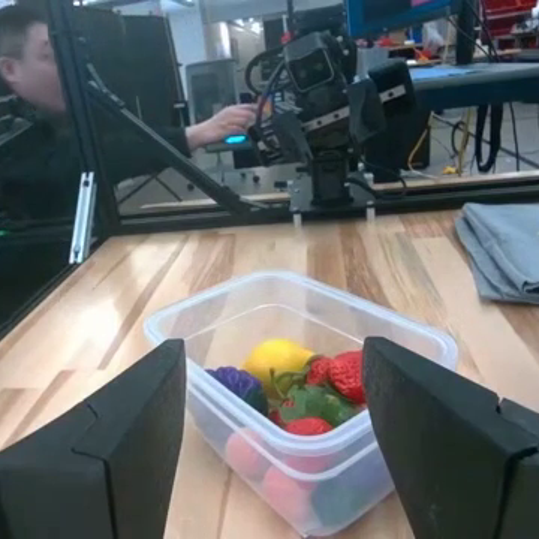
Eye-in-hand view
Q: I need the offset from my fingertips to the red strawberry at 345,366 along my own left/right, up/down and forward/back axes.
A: 2.4 inches to the right, then 4.1 inches down, then 6.6 inches forward.
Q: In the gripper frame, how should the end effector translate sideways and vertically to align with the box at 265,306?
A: 0.7 inches to the right, then 3.9 inches down.
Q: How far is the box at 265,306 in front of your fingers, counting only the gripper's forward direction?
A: ~9.7 inches.
